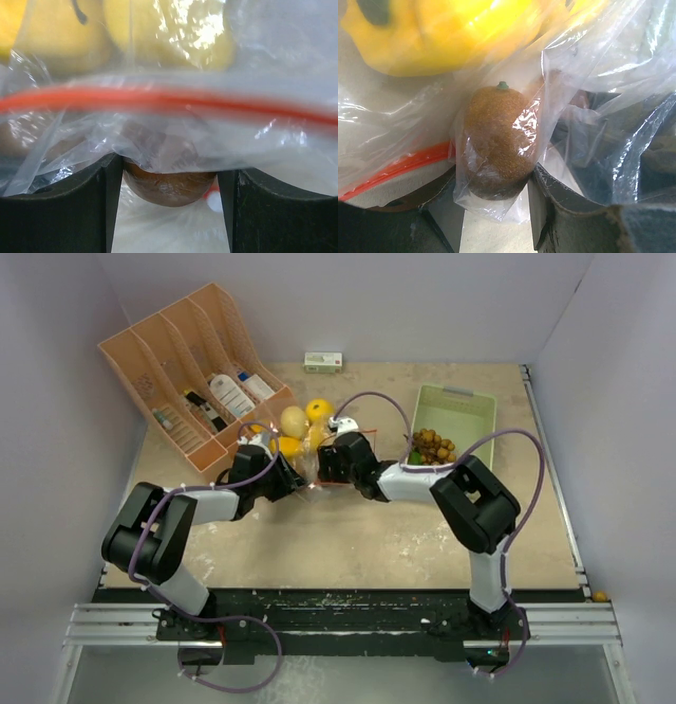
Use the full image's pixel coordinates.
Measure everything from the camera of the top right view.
(1) I'd like the distance from the camera to the spot at pixel column 430, row 123.
a: 34mm b: 128mm c: 66mm d: 250mm
Solution: b: 128mm
(2) I'd like the distance from the camera to the spot at pixel column 517, row 187.
a: 59mm b: 431mm c: 222mm d: 114mm
Solution: d: 114mm
(3) I'd like the distance from the camera to the bag located at column 496, row 195.
a: 71mm b: 293mm c: 183mm d: 114mm
Solution: d: 114mm
(4) I'd like the distance from the camera to the spot at pixel column 541, row 235.
a: 90mm b: 169mm c: 318mm d: 598mm
Solution: a: 90mm
(5) I'd like the distance from the camera to the spot at pixel column 349, row 188.
a: 52mm b: 109mm
Solution: b: 109mm
(6) I'd like the distance from the camera to the spot at pixel column 530, row 168.
a: 193mm b: 113mm
Solution: b: 113mm
(7) Work out how far the spot at pixel column 630, row 230 is from the camera's viewpoint.
a: 31mm b: 15mm
Solution: a: 31mm
(8) What's the z-distance of the spot at pixel column 523, row 143 from the camera?
a: 205mm b: 108mm
Solution: b: 108mm
